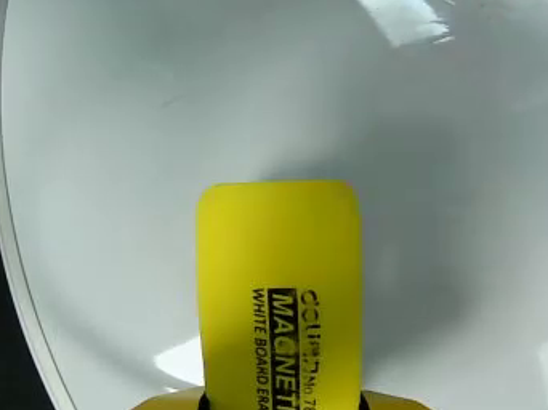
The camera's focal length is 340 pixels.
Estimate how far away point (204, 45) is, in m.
0.16
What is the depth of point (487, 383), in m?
0.15
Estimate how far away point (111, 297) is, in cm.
15.5
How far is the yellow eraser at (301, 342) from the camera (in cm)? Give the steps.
Physical span ≈ 4.3 cm
Edges: (202, 342), (361, 342)
Apparent span = 361 - 202 = 159 px
Distance from the camera = focal length × physical span / apparent span = 340 × 4.3 / 159 = 9.2 cm
